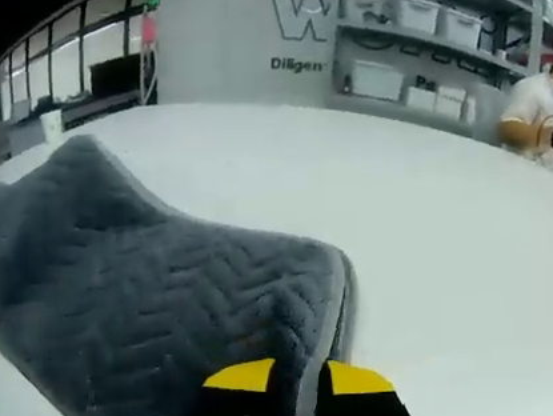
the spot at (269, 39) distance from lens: 225.3cm
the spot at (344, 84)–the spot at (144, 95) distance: 185.4cm
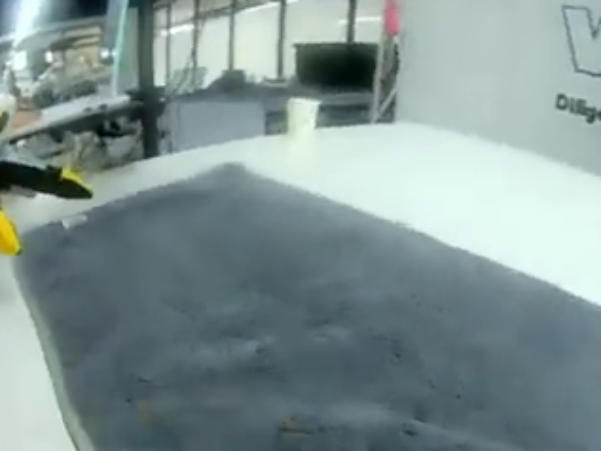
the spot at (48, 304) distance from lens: 27.8cm
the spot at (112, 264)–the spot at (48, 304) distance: 7.4cm
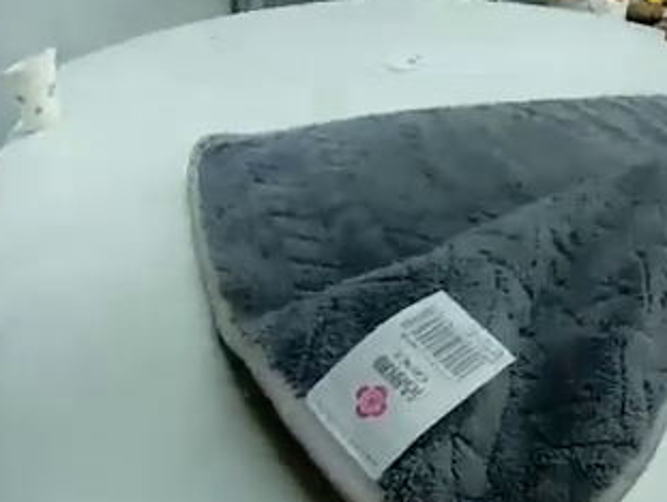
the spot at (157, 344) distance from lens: 18.1cm
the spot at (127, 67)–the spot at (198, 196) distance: 51.0cm
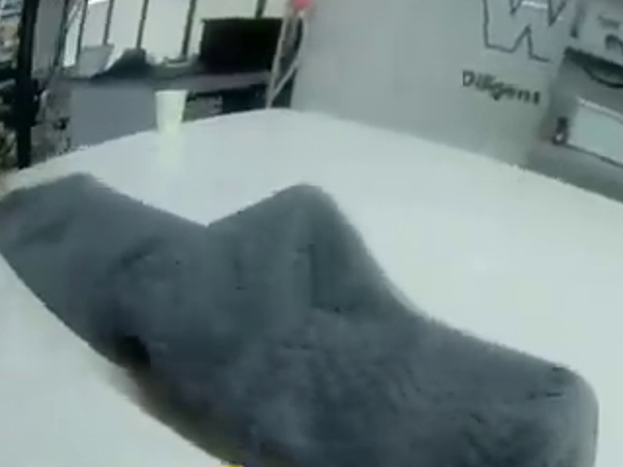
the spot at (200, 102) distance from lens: 245.6cm
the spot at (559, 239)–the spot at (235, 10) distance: 407.8cm
